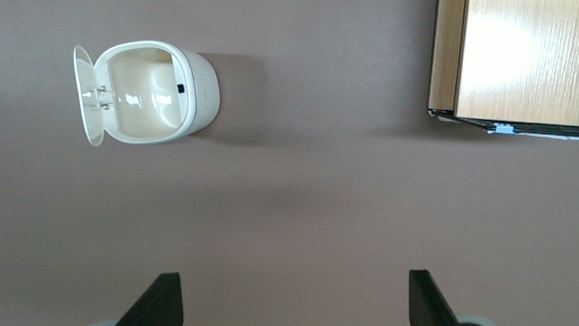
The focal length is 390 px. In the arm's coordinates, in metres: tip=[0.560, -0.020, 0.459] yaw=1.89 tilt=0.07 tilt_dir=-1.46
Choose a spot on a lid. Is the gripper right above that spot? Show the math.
Lid: pixel (85, 70)
Going straight down, the gripper lands at: (337, 135)
Gap right in the picture ≈ -0.290 m
Gap up in the picture ≈ 0.101 m
Picture right, in the arm's axes = (cos(yaw), sin(yaw)) = (cos(1.89), sin(1.89)) = (-0.314, 0.949)
Picture up, in the arm's axes = (-sin(yaw), cos(yaw)) = (-0.949, -0.314)
Move = gap right × picture right + gap up × picture up = -0.290 × (-0.314, 0.949) + 0.101 × (-0.949, -0.314) = (-0.005, -0.307) m
New position = tip + move = (0.560, -0.020) + (-0.005, -0.307) = (0.555, -0.327) m
Distance to move = √((-0.005)² + (-0.307)²) = 0.307 m
Lined up (within 0.02 m)? 0.307 ≥ 0.02, so no
